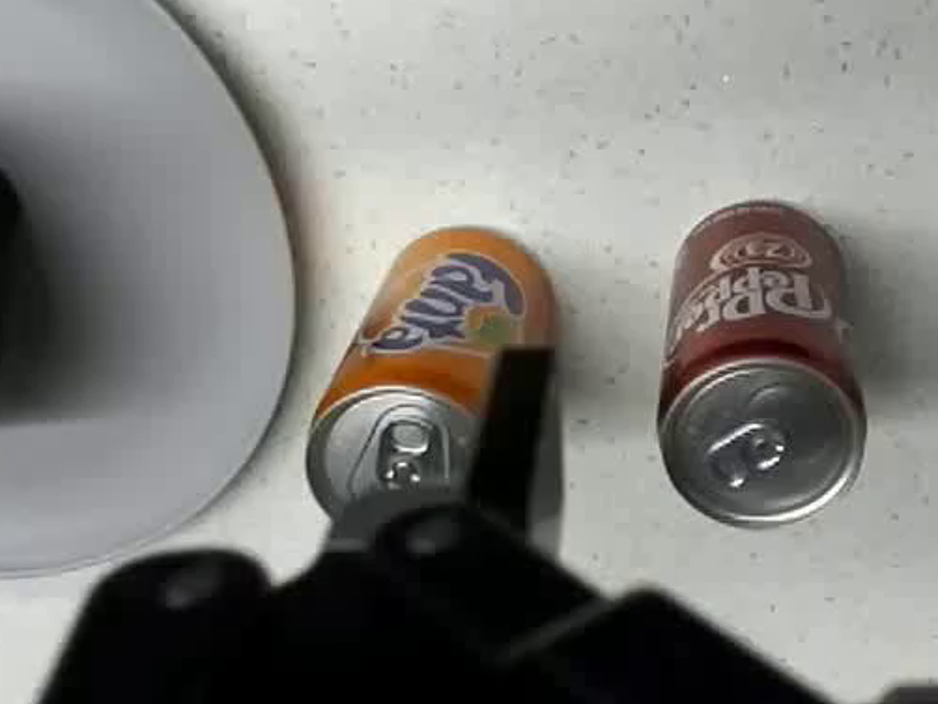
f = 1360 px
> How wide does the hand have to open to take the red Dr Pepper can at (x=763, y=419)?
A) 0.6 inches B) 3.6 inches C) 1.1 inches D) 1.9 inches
D) 1.9 inches
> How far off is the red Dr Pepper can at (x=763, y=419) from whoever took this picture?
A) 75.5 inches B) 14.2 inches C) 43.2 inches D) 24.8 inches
B) 14.2 inches
